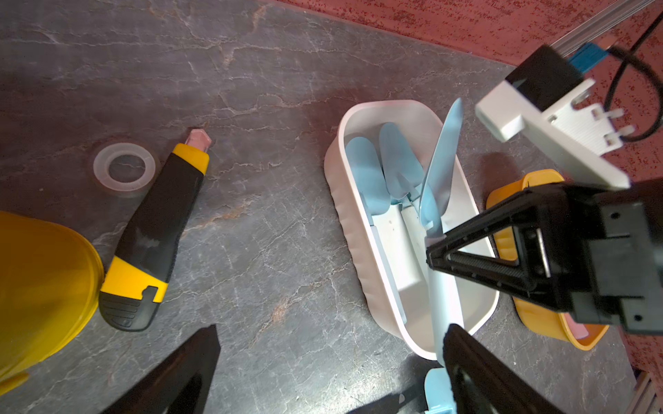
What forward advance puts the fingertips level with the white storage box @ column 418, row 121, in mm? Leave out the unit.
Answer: 248
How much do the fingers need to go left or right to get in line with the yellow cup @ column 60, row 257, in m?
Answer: left 0.15
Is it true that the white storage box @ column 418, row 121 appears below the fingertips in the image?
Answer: no
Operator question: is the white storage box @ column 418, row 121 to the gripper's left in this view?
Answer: no
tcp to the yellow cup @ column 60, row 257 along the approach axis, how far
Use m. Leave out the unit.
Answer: 0.04
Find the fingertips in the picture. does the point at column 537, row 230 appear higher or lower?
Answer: higher
